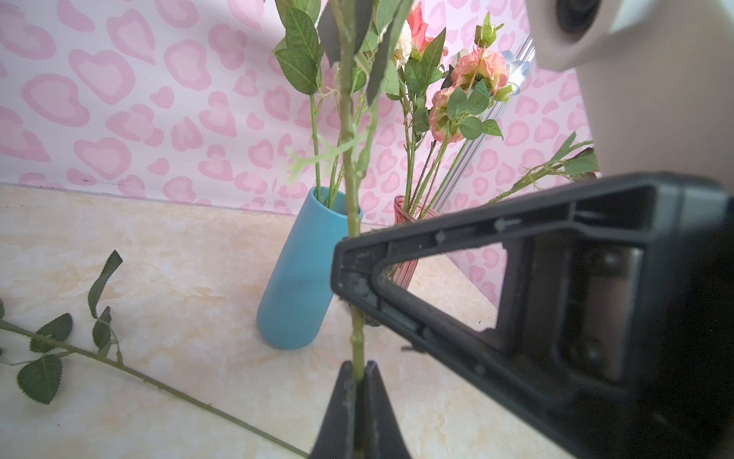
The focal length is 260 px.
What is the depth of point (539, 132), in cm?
73.2
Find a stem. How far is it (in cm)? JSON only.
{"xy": [169, 389], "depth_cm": 28.0}
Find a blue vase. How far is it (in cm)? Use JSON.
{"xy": [296, 298], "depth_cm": 32.9}
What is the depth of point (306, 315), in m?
0.345
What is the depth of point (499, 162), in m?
0.814
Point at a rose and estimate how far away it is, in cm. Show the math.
Location: (483, 62)
Opposite edges: (455, 66), (508, 73)
Size in the image = √((508 − 455)² + (73 − 66)²) = 53 px
Physical size ≈ 7.5 cm
Distance from the camera = focal length × physical size ÷ size in the image = 260 × 7.5 ÷ 53 = 36.8 cm
